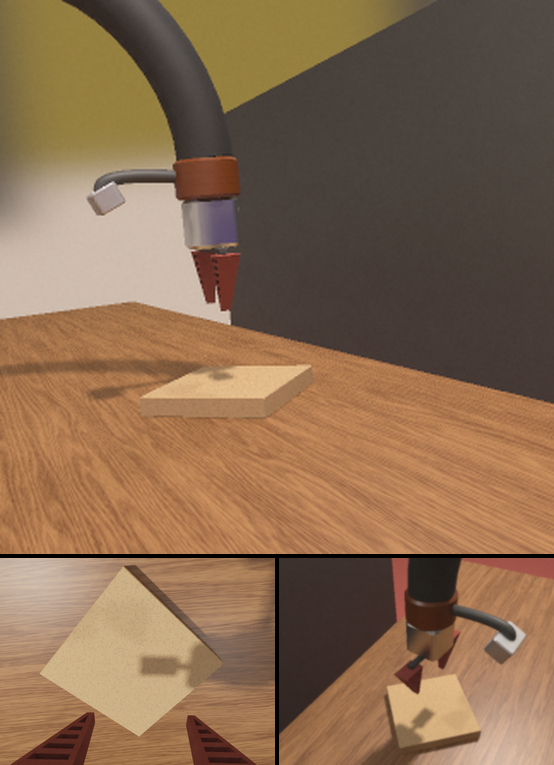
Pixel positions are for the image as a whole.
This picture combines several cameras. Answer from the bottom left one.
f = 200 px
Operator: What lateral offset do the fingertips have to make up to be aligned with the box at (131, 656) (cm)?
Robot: 1.1 centimeters to the left
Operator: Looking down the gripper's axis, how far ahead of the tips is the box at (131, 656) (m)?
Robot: 0.079 meters
